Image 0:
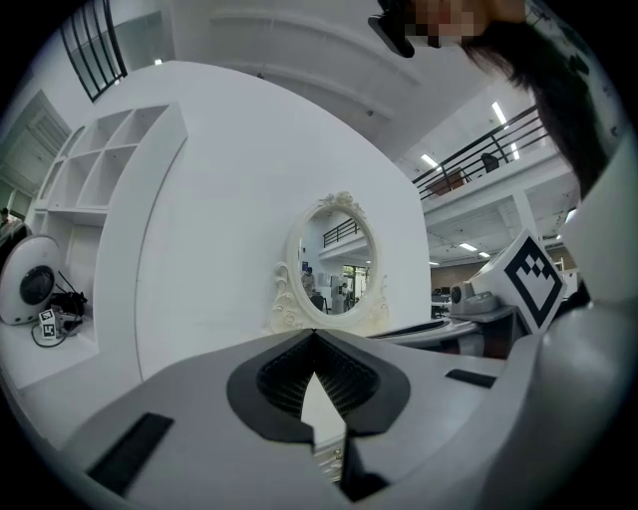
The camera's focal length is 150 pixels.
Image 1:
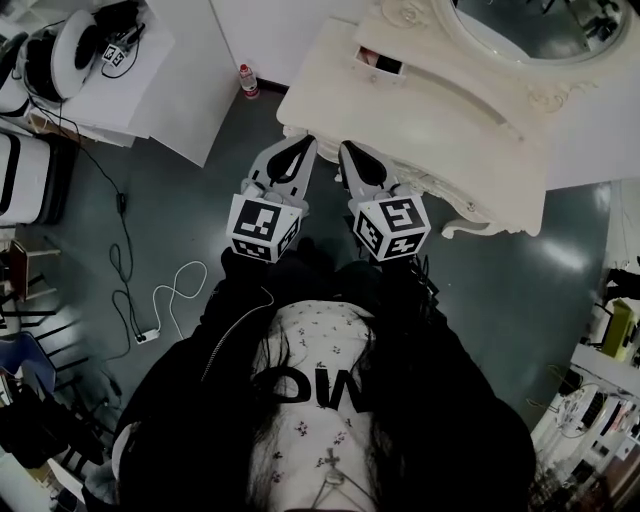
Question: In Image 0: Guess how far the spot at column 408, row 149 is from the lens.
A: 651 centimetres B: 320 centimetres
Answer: B

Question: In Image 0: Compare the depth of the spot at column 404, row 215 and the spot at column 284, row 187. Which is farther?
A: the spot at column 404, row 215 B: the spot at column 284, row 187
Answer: A

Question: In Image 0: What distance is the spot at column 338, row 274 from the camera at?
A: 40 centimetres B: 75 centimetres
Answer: B

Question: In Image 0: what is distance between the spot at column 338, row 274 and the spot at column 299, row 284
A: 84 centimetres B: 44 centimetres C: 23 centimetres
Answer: C

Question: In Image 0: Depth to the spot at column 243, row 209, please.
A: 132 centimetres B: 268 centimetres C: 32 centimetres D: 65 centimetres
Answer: D

